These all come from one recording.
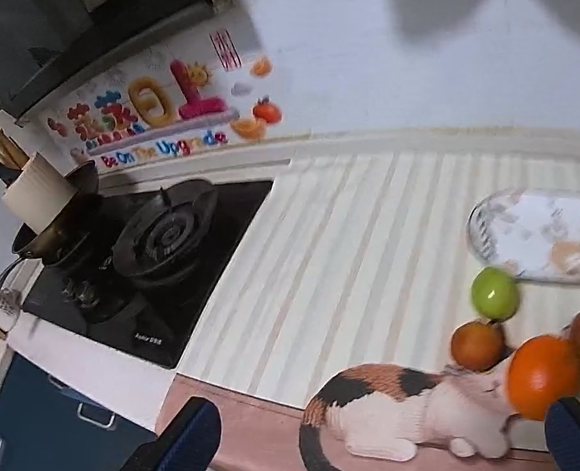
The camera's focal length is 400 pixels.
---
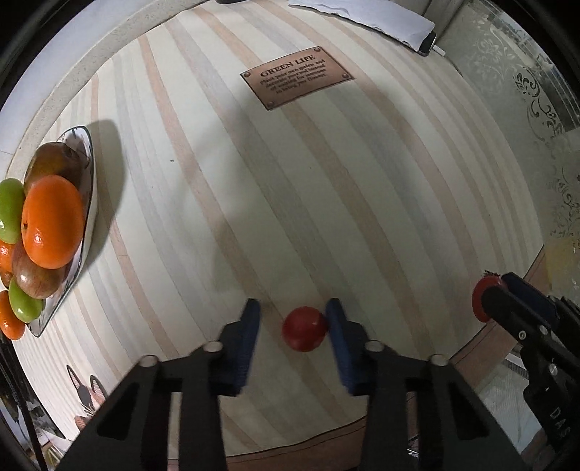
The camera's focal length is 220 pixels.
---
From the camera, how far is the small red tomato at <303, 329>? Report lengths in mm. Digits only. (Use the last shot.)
112
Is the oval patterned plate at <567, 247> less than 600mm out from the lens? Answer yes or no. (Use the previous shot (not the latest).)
yes
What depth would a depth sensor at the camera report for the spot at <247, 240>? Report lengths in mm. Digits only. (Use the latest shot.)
127
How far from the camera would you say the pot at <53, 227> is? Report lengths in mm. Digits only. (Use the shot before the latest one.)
800
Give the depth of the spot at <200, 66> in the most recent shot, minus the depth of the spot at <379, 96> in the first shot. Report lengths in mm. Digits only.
-500
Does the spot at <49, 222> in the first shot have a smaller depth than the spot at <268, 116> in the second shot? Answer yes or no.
no
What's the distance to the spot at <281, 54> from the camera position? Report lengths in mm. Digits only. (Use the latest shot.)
127
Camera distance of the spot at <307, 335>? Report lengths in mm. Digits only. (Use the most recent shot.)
110
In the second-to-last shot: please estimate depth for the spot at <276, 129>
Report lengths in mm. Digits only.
774
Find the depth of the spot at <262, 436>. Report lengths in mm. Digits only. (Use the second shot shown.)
126
